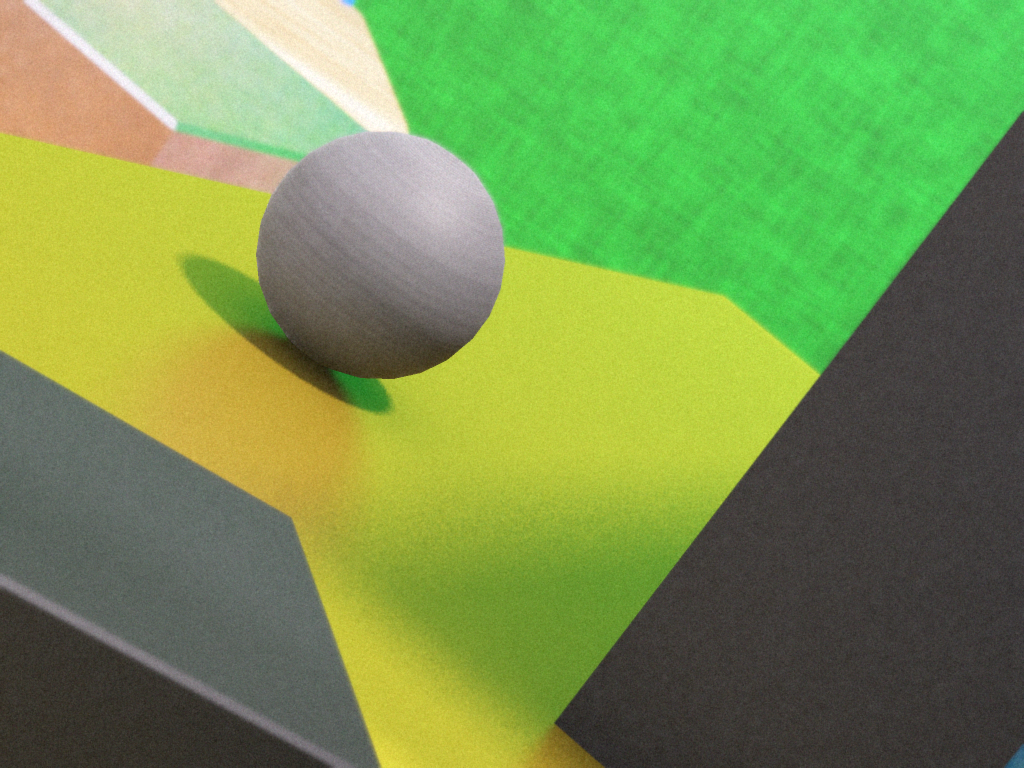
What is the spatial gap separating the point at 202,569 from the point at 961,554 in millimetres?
138

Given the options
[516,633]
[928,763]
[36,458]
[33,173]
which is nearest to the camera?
[36,458]

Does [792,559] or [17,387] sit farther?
[792,559]

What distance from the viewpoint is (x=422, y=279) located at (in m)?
0.552

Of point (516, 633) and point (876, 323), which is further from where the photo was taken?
point (516, 633)

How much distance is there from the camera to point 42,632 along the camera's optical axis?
326 millimetres

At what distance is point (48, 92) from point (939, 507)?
53.15 inches

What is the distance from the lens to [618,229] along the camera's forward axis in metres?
3.619

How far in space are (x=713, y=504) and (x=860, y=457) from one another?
0.215m

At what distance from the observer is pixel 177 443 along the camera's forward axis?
0.482 meters

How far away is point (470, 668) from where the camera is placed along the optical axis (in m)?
0.479

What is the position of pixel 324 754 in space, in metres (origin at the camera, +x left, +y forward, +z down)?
(0.019, 0.338, 0.038)

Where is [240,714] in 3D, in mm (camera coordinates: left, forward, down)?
(27, 334, 33)

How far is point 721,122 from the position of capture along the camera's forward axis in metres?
3.593

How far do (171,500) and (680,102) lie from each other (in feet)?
10.584

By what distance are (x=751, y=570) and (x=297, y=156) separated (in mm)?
1417

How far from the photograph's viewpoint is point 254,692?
1.116 feet

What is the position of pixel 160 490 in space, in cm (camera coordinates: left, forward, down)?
(4.0, 37.7, 1.2)

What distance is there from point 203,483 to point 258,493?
3.80 inches

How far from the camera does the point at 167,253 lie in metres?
0.573

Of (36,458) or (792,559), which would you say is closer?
(36,458)

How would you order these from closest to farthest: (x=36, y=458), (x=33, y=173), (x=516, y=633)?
(x=36, y=458) → (x=516, y=633) → (x=33, y=173)

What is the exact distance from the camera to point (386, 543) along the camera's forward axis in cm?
50.6
